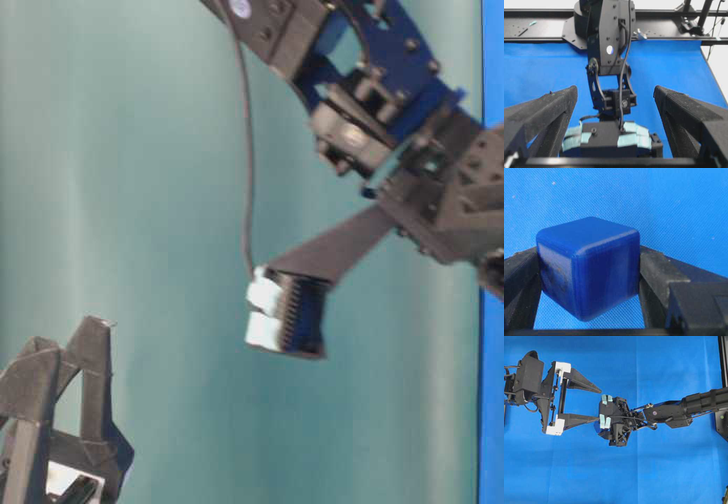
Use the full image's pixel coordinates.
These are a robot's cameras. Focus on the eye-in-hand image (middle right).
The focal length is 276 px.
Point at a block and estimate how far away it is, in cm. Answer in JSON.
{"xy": [589, 265], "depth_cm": 11.4}
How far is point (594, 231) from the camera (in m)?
0.132
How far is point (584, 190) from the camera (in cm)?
21.4
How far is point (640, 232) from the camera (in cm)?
20.5
